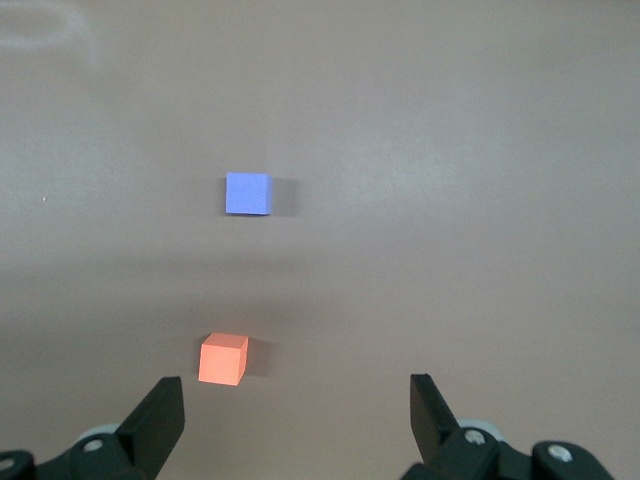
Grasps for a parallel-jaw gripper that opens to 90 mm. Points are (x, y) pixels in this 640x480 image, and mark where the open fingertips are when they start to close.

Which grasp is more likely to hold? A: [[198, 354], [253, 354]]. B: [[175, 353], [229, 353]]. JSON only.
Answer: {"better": "A", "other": "finger_hits_object"}

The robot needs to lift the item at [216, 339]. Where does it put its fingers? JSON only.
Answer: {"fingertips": [[198, 359], [252, 356]]}

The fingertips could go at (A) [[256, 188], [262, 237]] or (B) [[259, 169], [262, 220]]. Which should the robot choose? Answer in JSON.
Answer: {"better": "B", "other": "finger_hits_object"}

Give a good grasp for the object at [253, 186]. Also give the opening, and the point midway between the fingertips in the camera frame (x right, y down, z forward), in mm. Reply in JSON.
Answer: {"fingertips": [[251, 171], [251, 216]], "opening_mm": 70, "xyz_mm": [-110, -73, 598]}

